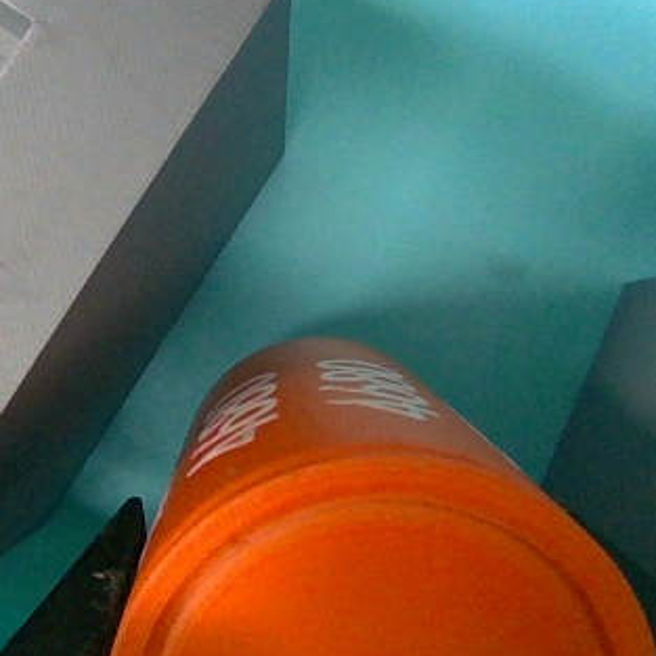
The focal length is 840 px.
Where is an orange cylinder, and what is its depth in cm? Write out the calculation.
Location: (374, 633)
Endpoints: (137, 583), (625, 583)
Span in pixels = 625 − 137 = 488 px
Physical span ≈ 3.8 cm
Distance from the camera = focal length × physical span ÷ span in pixels = 840 × 3.8 ÷ 488 = 6.5 cm
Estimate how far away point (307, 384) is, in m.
0.099
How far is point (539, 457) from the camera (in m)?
0.162
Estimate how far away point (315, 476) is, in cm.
6.4
